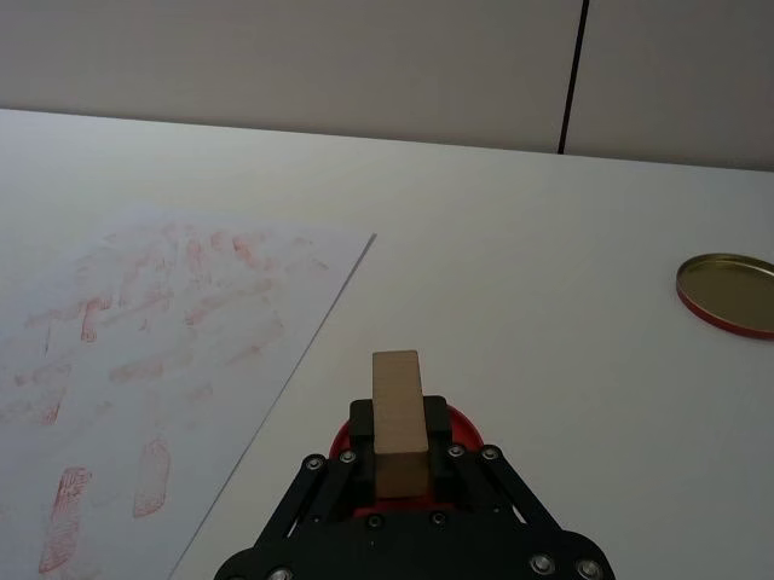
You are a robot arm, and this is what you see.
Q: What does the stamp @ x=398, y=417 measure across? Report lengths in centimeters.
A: The stamp @ x=398, y=417: about 1.7 centimeters.
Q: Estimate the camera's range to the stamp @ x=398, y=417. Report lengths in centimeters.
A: The stamp @ x=398, y=417 sits about 15.6 centimeters away.
